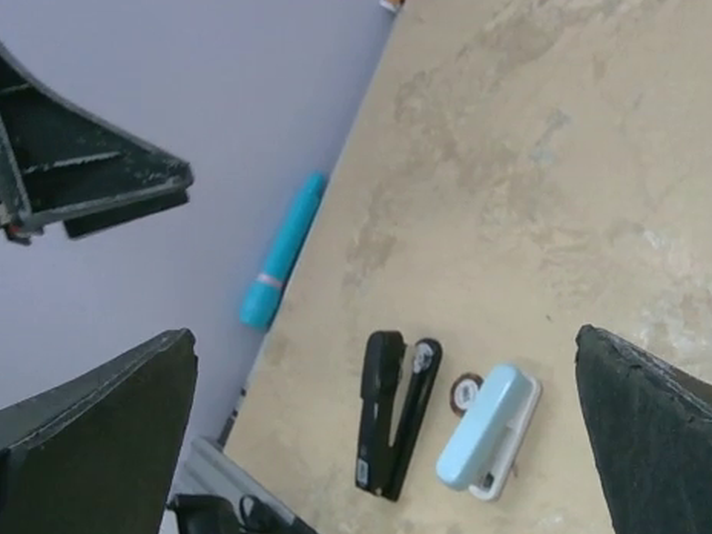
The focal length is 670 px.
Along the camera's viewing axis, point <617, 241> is 52.8 centimetres out.
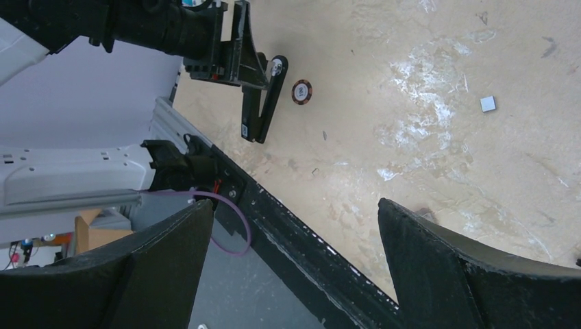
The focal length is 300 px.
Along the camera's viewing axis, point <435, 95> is 35.3 centimetres out.
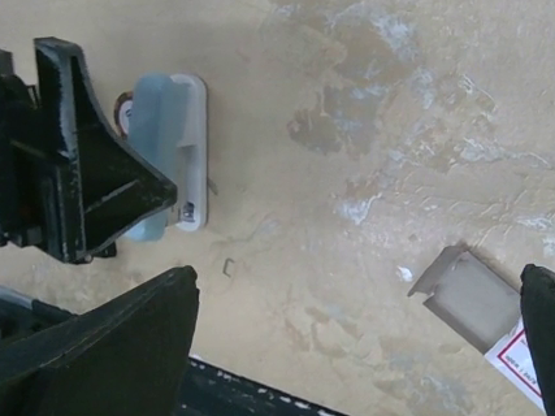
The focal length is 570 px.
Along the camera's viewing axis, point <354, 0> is 29.9 centimetres out.
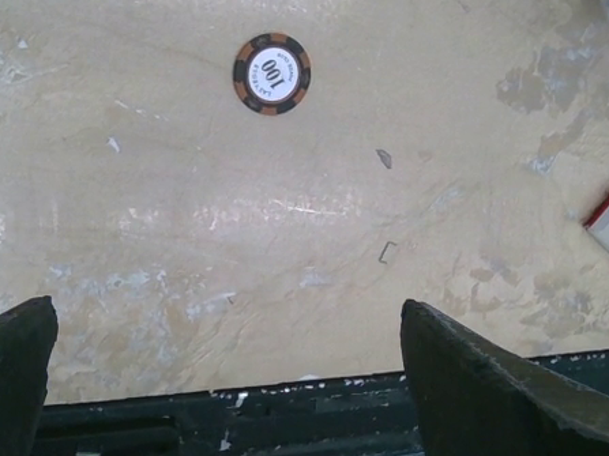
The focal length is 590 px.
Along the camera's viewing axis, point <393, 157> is 33.2 centimetres out.
